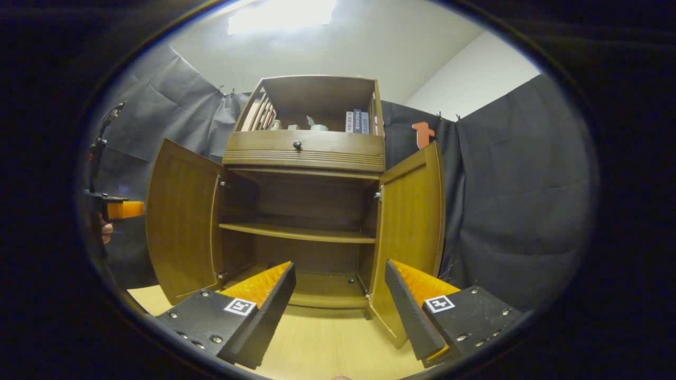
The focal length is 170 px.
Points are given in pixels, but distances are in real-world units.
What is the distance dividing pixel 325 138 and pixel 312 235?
37.0 centimetres

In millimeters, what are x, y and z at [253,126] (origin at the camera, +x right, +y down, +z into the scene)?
(-439, -396, 723)

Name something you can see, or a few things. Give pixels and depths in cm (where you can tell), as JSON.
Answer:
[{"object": "light wooden tabletop", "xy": [322, 343]}, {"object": "dark knob", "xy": [297, 144], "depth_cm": 50.6}]

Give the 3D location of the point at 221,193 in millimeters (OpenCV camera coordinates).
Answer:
(-418, -3, 495)

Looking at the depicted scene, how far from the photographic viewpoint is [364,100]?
2.685ft

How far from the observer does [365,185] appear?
68.8 cm

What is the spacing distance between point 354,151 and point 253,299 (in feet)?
1.73

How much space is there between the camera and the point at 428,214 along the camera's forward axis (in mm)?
267

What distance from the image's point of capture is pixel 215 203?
0.46 meters

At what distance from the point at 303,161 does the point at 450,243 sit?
1041 mm

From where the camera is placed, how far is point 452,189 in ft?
3.11

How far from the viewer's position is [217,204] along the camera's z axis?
47.7 centimetres

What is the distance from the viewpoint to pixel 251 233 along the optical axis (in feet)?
2.42

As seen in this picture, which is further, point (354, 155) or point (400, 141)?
point (400, 141)

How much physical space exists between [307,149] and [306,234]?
323 millimetres

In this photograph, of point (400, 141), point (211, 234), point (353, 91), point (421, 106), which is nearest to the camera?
point (211, 234)

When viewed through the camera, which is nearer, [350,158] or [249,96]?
[350,158]

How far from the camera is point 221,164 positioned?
488 millimetres
